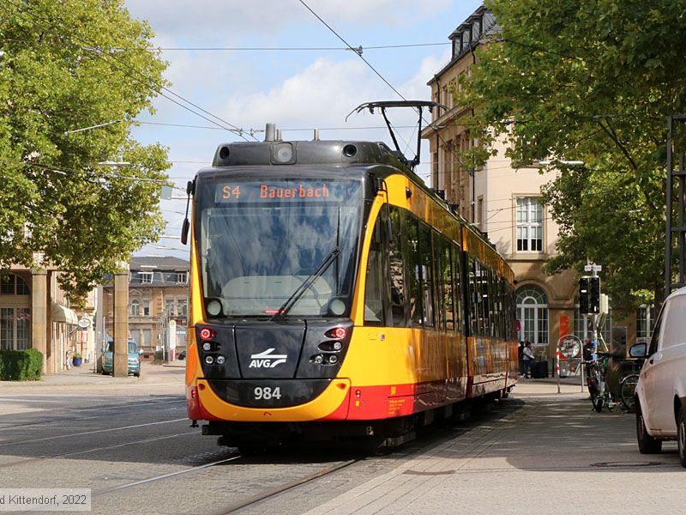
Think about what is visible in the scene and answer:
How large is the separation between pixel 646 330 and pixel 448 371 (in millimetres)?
52458

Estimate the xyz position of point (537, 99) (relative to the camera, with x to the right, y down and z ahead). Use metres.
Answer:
(3.62, -2.93, 26.77)

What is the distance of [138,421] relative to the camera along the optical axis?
25079mm

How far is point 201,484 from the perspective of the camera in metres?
12.8

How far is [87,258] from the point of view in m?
46.4

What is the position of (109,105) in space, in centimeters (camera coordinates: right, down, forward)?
(-686, -447, 4219)

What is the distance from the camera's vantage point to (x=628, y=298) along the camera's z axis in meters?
55.0

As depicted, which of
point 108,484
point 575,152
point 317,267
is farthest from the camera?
point 575,152

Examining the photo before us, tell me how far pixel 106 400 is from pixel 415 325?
21970 millimetres

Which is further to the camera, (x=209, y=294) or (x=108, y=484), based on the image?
(x=209, y=294)

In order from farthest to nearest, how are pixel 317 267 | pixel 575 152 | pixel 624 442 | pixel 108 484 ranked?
pixel 575 152 → pixel 624 442 → pixel 317 267 → pixel 108 484

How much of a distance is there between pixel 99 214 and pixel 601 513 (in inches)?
1444

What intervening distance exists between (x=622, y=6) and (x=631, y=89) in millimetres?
3127

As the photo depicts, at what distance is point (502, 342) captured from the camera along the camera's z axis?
3064cm

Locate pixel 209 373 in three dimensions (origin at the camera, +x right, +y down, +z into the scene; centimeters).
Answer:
(-139, 121, 1500)

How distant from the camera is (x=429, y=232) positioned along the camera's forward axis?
62.2 feet

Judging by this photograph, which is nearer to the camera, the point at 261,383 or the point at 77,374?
the point at 261,383

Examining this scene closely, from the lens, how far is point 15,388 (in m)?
47.1

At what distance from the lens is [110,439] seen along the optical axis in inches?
769

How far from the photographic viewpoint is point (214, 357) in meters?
15.0

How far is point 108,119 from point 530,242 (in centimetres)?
3426

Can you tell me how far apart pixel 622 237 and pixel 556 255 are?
26.8 metres

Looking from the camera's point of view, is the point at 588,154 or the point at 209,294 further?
the point at 588,154
